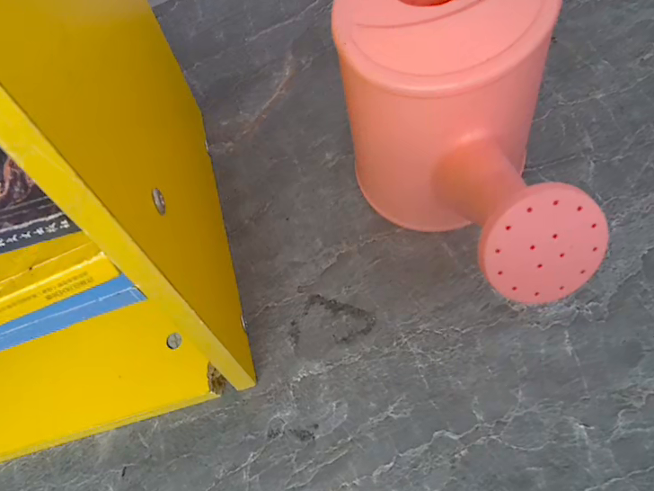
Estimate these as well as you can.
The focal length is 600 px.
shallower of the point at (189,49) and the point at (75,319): The point at (75,319).
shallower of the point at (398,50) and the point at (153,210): The point at (153,210).
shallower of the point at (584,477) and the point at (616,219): The point at (584,477).
